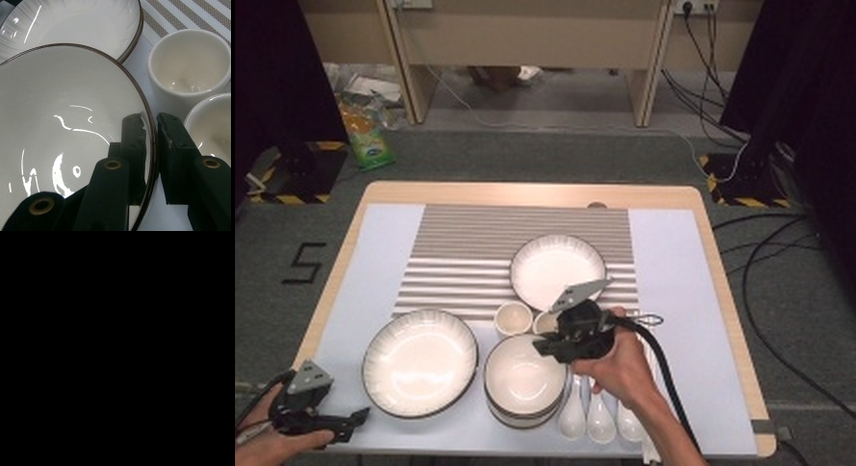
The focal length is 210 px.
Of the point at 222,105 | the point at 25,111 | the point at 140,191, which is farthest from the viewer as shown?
the point at 25,111

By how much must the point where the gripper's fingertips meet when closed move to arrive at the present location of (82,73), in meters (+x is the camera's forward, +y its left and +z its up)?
(0.019, 0.037, 0.032)

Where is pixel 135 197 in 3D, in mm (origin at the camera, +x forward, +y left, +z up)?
(75, -7, -29)

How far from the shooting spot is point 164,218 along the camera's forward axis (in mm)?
171

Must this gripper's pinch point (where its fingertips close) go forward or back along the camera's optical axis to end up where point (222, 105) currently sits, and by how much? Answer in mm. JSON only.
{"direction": "forward", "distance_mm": 23}

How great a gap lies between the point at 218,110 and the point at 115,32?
170mm

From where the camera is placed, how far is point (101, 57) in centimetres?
9.9

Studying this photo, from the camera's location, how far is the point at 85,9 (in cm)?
28.8

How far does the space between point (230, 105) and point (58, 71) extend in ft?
0.376

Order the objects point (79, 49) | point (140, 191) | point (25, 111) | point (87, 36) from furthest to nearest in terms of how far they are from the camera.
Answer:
point (87, 36) > point (25, 111) > point (79, 49) > point (140, 191)

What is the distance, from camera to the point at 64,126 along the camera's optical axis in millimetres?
176

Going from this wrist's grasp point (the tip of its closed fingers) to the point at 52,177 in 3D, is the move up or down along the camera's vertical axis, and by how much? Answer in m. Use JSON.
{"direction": "down", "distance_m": 0.044}

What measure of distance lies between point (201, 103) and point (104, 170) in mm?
92

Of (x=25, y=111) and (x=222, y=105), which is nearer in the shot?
(x=222, y=105)

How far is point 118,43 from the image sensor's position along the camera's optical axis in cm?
24.5

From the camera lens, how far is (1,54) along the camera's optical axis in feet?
0.851

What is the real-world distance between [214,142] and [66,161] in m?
0.126

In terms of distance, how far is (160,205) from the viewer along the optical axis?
6.95 inches

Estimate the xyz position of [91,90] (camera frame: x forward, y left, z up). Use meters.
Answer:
(0.148, 0.016, 0.018)

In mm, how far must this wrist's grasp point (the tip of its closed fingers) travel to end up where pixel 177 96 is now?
46

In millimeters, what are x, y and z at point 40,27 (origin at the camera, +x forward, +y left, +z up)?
(293, 102, 121)

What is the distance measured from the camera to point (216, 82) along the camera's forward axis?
0.174m

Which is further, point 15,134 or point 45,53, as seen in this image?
point 15,134

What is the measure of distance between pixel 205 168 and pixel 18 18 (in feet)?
1.000

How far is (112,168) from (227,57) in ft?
0.414

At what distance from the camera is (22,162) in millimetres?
170
